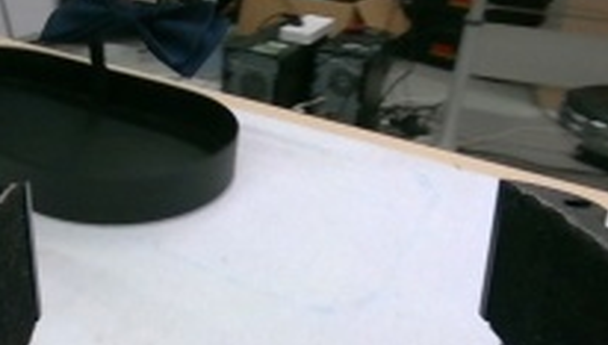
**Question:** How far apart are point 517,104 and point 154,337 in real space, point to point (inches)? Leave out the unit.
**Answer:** 101

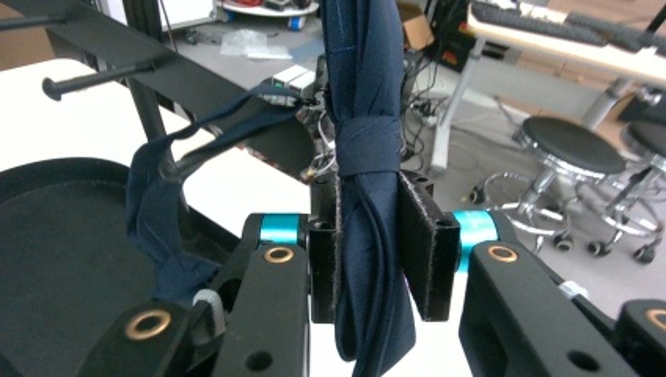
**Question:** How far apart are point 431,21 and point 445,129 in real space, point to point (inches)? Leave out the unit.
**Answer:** 47

